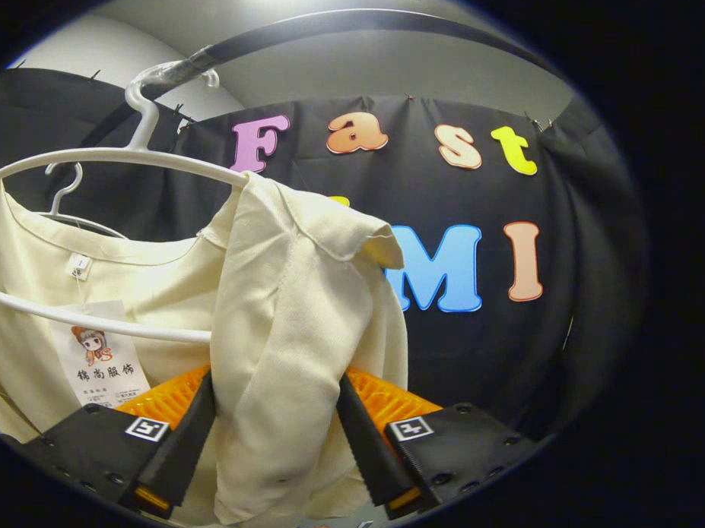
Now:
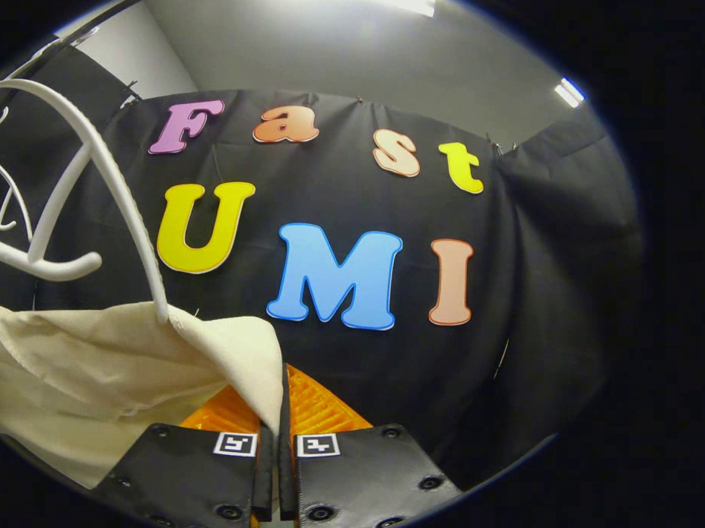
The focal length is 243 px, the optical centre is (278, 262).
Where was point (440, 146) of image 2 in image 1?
[492, 132]
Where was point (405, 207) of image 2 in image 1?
[477, 198]
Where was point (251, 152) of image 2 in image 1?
[331, 164]
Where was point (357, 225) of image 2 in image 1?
[440, 221]
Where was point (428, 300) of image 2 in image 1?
[507, 280]
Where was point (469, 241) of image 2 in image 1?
[534, 221]
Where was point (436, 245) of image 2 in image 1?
[507, 229]
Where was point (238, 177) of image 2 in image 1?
[329, 191]
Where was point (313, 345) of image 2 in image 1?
[417, 331]
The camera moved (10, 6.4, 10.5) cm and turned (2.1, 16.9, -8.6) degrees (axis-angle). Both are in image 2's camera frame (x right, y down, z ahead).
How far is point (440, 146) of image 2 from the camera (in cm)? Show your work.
In image 1: (492, 132)
Lens distortion: too large to triangulate
Depth ≈ 68.6 cm
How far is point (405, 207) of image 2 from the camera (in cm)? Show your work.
In image 1: (477, 198)
Lens distortion: too large to triangulate
Depth ≈ 64.8 cm
